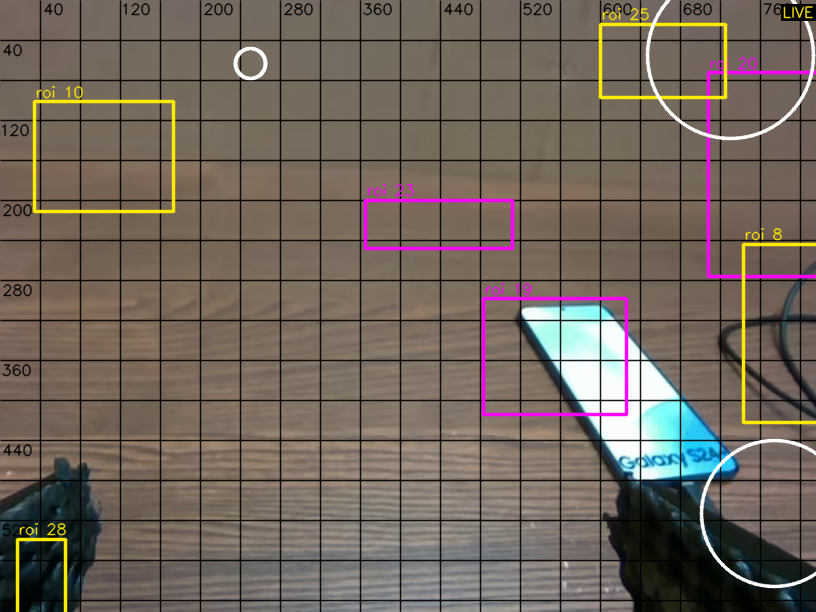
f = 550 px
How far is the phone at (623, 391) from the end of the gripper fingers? My estimate: 30.9cm.
